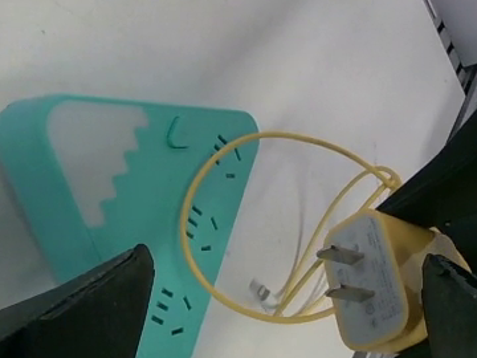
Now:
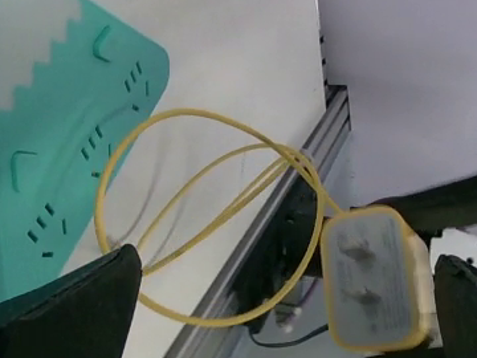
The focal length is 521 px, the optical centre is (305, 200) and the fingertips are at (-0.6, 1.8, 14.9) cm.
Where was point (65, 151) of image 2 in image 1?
[167, 239]
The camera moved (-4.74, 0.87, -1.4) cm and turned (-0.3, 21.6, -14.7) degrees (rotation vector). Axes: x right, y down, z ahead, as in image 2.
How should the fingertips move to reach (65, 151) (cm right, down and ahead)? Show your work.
In image 1: (167, 239)
Lens distortion: small
Corrected for the turn = (167, 239) rotated by (0.3, -21.6, 14.7) degrees = (-84, 171)
Shift in x = -84 − 65 = -149 px
Pixels from centre = -84 − 305 = -389 px
Depth = (focal length × move right − pixels from centre × move ahead) / shift = (521 × (-4.74) − (-389) × (-1.4)) / (-149) = (-2469.54 − 544.6) / (-149) = -3014.14 / (-149) = 20.2 cm
Right of the camera = (x − centre x) × depth / focal length = (65 − 305) × 20.2 / 521 = -9.3 cm
Down from the camera = (y − centre y) × depth / focal length = (151 − 200) × 20.2 / 521 = -1.9 cm
From the fingertips = (right, down, depth) − fingertips = (-9.3, -1.9, 20.2) − (-0.6, 1.8, 14.9) = (-8.7, -3.7, 5.3) cm
Between the fingers? no
